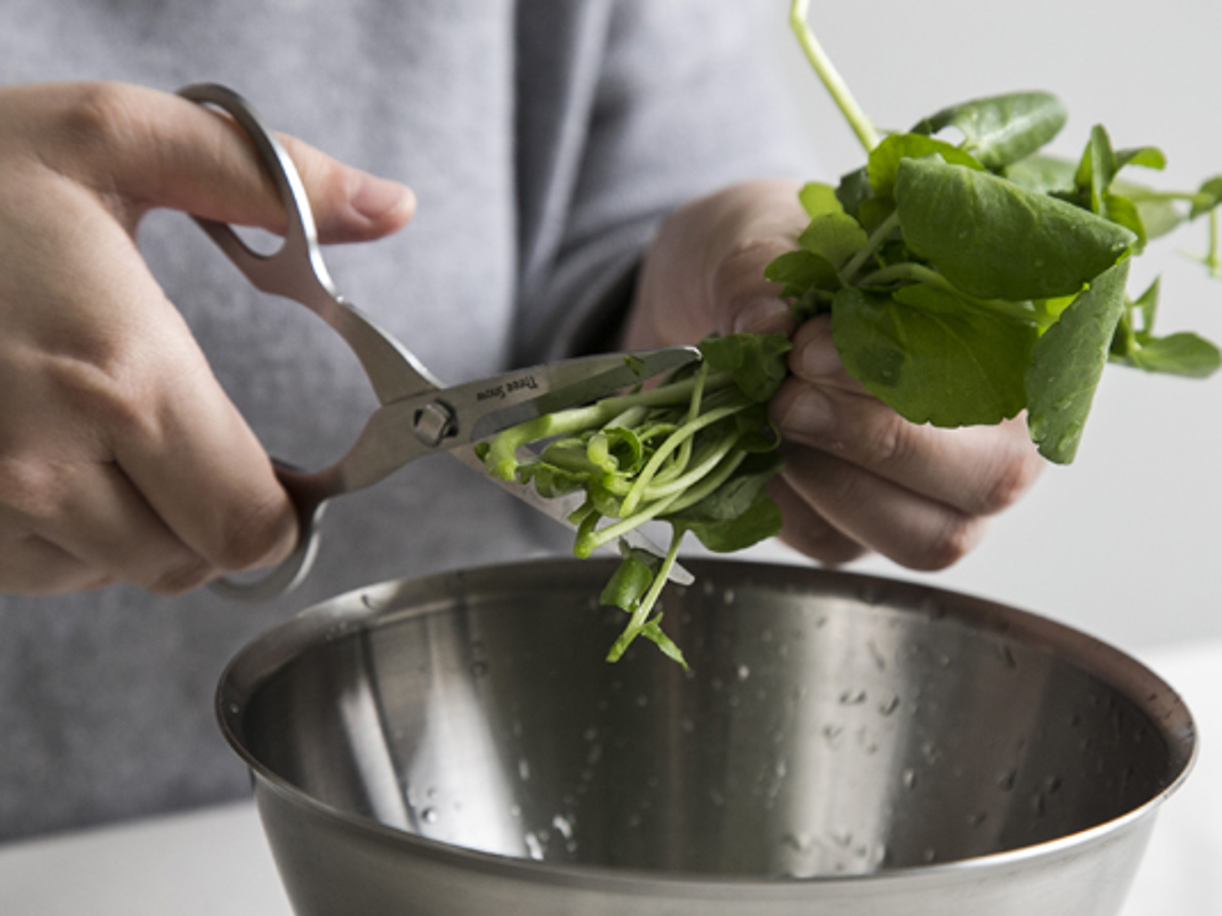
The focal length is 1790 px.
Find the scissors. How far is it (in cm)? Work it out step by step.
Position in the image: (398, 378)
Edge pixels: (179, 94), (686, 583)
Size in the image = sqrt((686 - 179)^2 + (583 - 94)^2) = 704 px
Actual size: about 17.4 cm
Depth = focal length * actual size / size in the image = 1790 * 17.4 / 704 = 44.2 cm
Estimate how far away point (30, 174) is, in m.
0.441
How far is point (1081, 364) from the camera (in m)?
0.366
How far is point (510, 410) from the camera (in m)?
0.418
